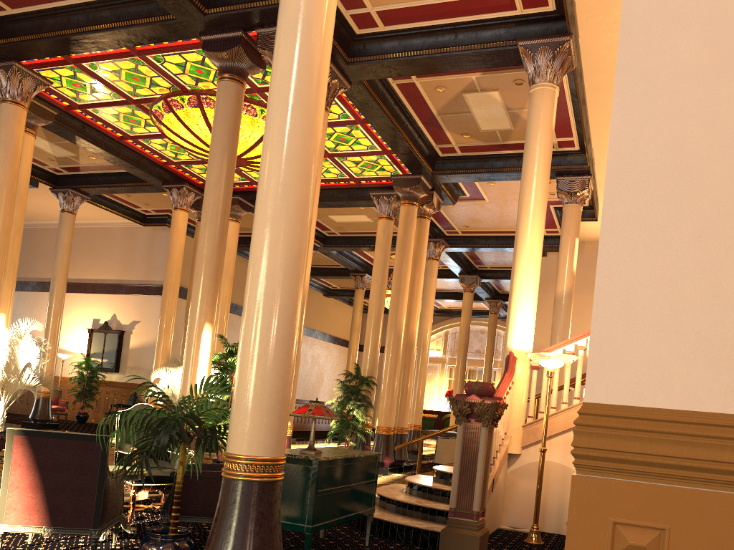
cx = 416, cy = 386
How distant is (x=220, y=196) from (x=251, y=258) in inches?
192

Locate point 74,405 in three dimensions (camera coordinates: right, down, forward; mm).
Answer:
(-10614, 616, 19403)

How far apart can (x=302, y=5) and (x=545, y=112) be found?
4.54m

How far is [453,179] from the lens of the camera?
12300 mm

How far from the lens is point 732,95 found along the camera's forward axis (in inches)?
66.2

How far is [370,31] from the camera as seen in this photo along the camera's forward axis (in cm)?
818

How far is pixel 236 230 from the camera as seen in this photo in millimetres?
14785

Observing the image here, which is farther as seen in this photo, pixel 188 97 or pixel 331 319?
pixel 331 319

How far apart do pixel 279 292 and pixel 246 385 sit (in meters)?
0.58

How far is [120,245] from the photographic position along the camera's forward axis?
19.3 m

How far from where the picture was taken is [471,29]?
7.87 meters

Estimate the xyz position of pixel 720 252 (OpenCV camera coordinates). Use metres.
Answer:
(0.81, -0.36, 1.66)

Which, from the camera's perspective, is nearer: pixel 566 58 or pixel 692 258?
pixel 692 258

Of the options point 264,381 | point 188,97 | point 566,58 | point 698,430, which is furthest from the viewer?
point 188,97

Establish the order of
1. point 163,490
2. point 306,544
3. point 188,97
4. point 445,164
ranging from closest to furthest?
point 306,544 → point 163,490 → point 188,97 → point 445,164

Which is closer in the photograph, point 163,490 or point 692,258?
point 692,258

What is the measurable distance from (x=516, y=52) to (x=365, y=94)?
2468mm

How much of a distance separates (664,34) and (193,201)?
1441 cm

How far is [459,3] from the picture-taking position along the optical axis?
24.6 ft

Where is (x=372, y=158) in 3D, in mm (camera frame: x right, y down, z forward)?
(-930, -4514, 12364)

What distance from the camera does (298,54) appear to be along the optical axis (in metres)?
3.74

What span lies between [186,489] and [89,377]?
15469 millimetres

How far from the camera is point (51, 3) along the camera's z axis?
8.26 meters
